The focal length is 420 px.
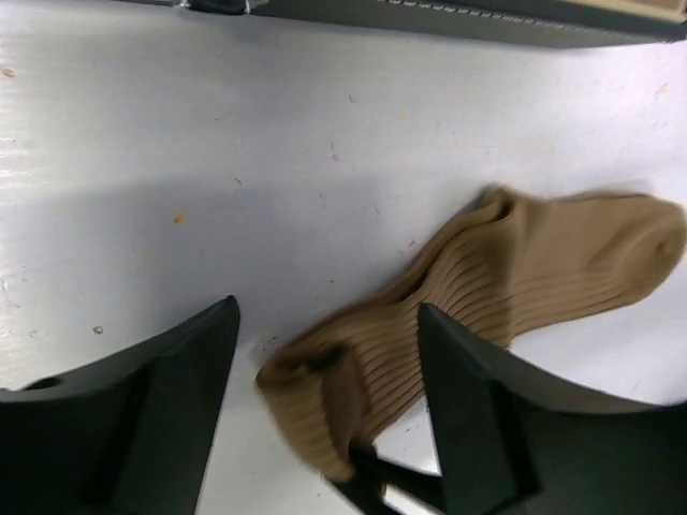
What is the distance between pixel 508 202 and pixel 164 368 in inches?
6.49

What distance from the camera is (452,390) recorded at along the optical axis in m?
0.10

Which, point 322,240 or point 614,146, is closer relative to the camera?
point 322,240

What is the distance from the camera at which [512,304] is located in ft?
0.72

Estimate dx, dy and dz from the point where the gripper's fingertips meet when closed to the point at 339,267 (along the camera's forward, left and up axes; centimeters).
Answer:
(2.0, -0.5, 1.5)

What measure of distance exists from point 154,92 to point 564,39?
5.86 inches

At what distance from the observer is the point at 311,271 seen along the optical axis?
0.16 meters

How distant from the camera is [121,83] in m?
0.11

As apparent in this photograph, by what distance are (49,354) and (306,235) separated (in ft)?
0.30

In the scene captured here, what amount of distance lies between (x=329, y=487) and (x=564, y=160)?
20.8cm

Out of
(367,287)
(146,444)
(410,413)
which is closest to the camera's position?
(146,444)

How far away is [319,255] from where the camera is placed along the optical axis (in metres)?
0.16

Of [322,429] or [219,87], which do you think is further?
[322,429]

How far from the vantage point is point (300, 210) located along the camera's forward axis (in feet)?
0.50

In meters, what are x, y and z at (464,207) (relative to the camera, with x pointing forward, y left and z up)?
(0.192, -0.056, 0.024)

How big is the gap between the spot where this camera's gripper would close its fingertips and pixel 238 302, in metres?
0.03

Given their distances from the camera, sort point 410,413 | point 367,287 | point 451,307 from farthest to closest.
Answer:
point 410,413 → point 451,307 → point 367,287

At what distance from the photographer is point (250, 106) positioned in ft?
0.43

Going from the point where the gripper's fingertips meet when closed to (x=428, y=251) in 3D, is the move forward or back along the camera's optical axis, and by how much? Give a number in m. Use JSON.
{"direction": "forward", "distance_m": 0.039}

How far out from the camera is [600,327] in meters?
0.30

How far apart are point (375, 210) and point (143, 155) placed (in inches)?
3.38

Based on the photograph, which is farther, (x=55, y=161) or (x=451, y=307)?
(x=451, y=307)

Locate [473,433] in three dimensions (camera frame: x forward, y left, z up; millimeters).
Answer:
(83, -26, -35)

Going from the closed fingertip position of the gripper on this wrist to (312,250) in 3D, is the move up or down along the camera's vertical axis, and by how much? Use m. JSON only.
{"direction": "up", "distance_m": 0.021}

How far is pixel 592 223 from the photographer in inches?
9.17

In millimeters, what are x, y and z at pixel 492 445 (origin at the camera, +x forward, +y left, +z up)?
(73, -26, -32)

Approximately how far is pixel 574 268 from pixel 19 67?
25.6 centimetres
